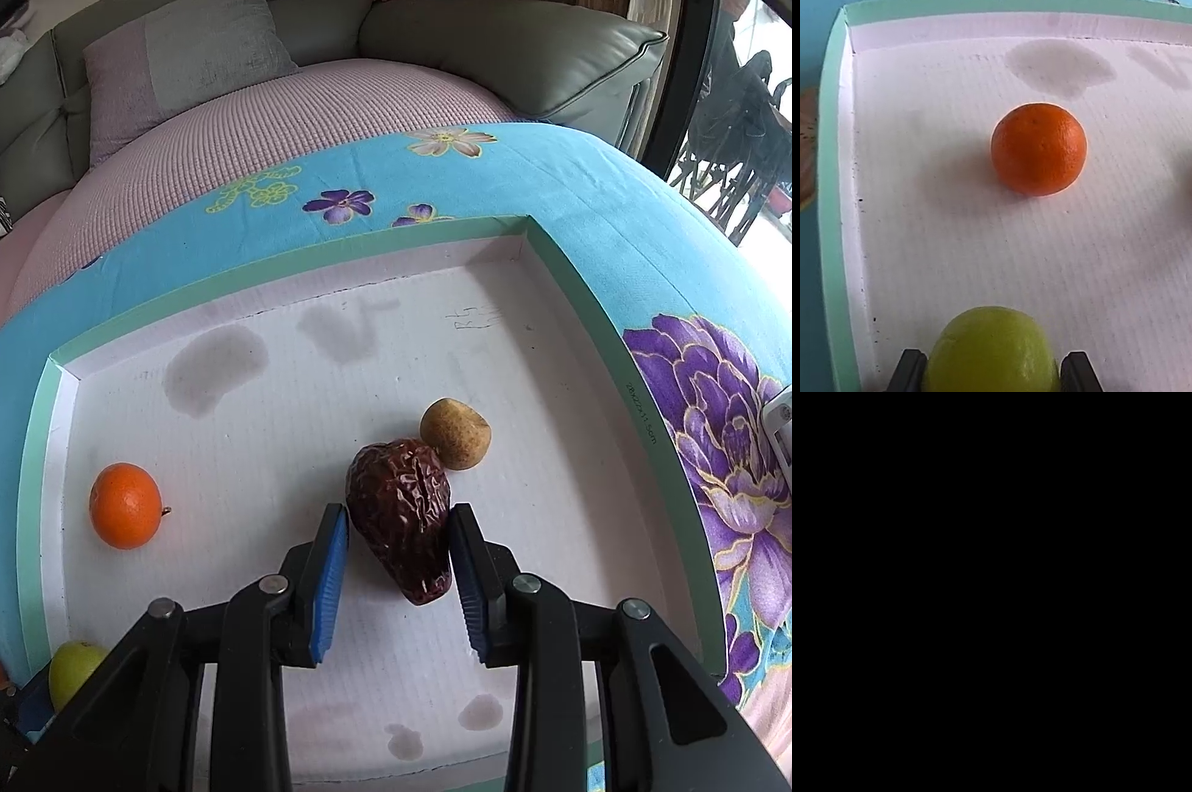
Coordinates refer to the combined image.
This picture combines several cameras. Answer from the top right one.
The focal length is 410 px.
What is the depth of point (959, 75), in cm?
18.9
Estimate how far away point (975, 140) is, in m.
0.172
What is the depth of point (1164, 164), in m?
0.179
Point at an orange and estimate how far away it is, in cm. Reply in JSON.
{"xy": [1038, 156], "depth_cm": 14.0}
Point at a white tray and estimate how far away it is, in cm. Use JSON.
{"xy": [833, 198], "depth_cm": 12.7}
